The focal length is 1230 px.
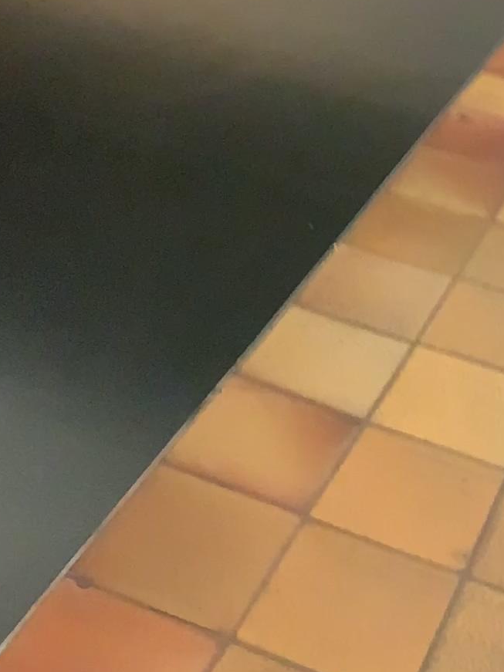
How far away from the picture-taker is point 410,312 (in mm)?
2295

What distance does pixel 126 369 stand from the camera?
213 centimetres

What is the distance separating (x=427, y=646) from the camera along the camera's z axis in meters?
1.68

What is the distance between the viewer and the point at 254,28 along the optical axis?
3325 mm

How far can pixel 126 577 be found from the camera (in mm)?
1753

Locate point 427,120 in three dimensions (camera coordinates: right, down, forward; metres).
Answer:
(0.43, -0.52, 2.92)

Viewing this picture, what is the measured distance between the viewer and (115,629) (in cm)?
168

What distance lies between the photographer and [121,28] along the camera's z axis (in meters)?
3.28

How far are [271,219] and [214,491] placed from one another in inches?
31.4

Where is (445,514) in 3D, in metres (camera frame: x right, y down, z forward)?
(0.29, 0.27, 1.88)

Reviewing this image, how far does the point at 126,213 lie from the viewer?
2524mm

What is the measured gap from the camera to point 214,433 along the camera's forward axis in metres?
2.01

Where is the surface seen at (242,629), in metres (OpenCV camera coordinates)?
(-0.01, 0.39, 1.69)
